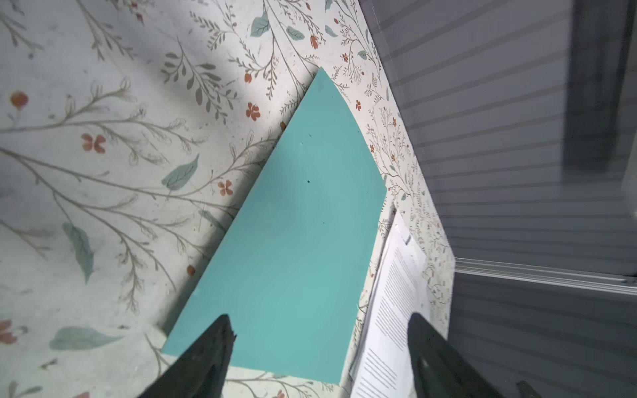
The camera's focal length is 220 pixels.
Please verify whether the lens is less than 1.6 m from the point at <562, 286>.
Yep.
is the point at <204, 42> closer than 0.078 m to the camera
Nope.
how far away is the point at <223, 107> from the camera in this shot
No need to be exact.
About 0.20 m.
Estimate depth: the point at <475, 285>. No need to be exact.
Maybe 0.81 m.
Does the point at <84, 267> appear deeper in the image than the point at <547, 223>?
Nope.
Length of the straight line joining the point at <92, 269> and the point at <475, 285>? No need to be exact.
Somewhere around 1.01 m.
